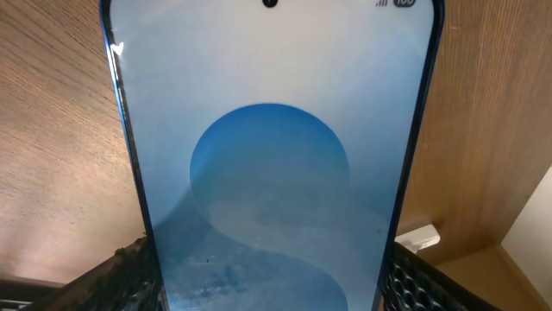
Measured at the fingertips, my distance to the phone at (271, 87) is 2.2in.
